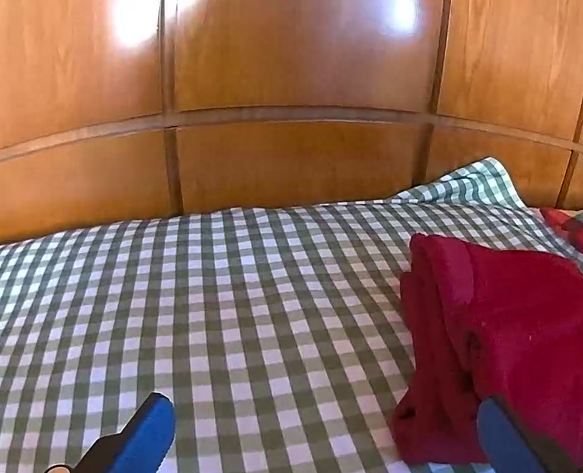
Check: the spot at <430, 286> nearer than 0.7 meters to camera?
yes
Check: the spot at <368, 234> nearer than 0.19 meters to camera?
no
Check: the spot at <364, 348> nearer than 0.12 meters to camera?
no
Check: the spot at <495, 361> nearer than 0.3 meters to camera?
yes
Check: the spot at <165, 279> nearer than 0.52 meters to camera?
yes
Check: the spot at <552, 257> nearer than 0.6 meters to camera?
yes
